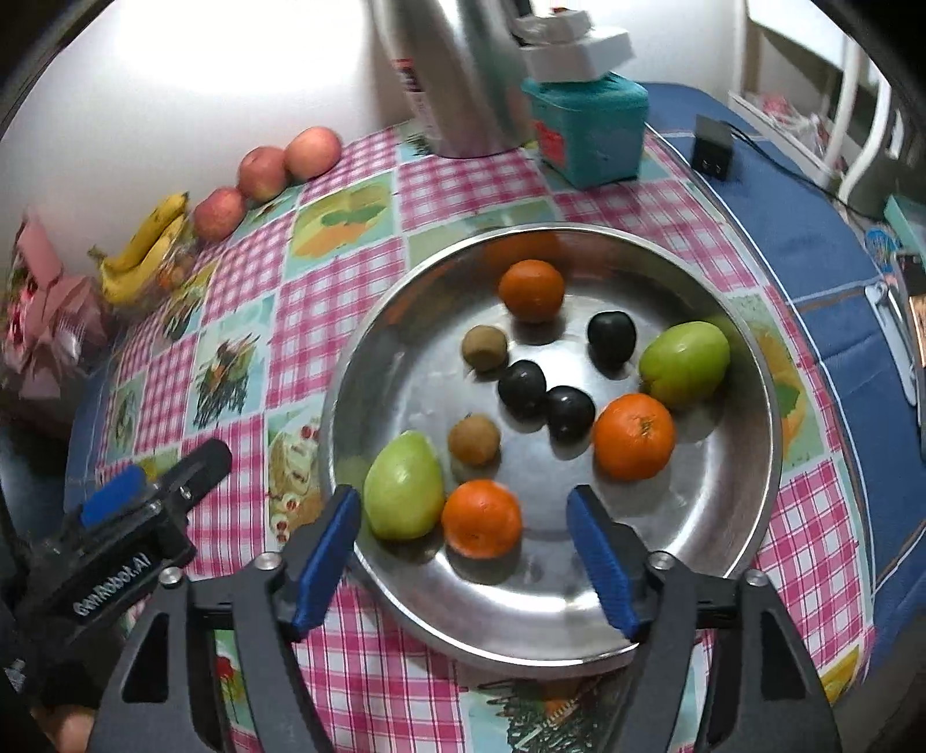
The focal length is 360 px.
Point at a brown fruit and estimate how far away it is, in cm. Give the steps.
Position in the image: (474, 440)
Edges: (457, 459), (493, 422)
Apparent span = √((493 − 457)² + (459 − 422)²) = 52 px
True span ≈ 2.5 cm
Distance = focal length × true span ÷ apparent span = 360 × 2.5 ÷ 52 = 17.3 cm
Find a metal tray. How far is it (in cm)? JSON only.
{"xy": [525, 616], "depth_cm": 14.4}
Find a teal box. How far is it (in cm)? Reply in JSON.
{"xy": [590, 124], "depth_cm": 17.9}
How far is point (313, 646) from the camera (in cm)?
16.5
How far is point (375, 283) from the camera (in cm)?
25.1
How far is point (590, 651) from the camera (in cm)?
11.5
